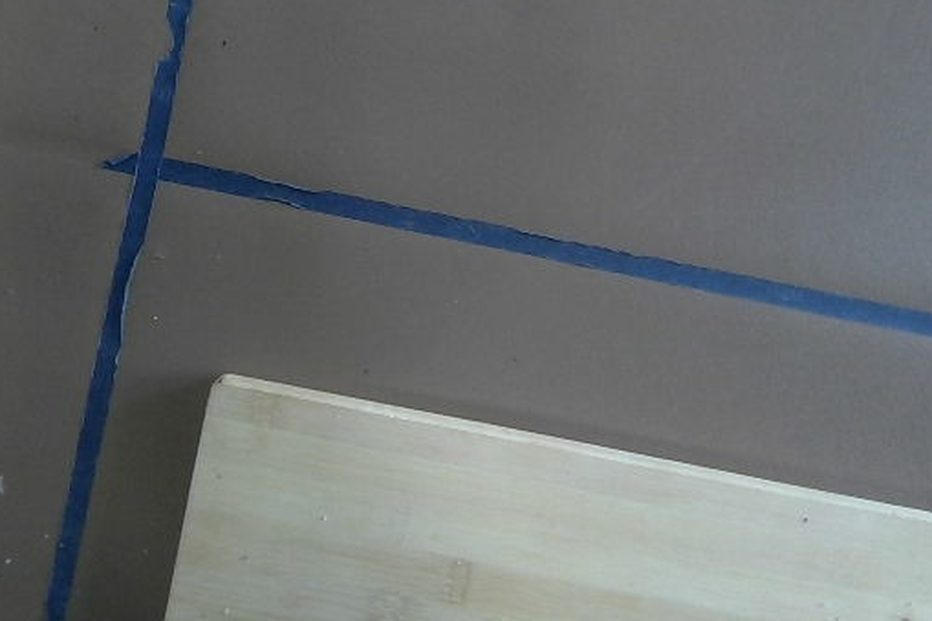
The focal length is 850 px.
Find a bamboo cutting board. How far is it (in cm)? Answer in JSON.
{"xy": [354, 524], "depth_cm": 35.2}
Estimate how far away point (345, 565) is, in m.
0.35
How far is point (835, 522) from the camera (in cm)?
35.6
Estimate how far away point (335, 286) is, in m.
0.36
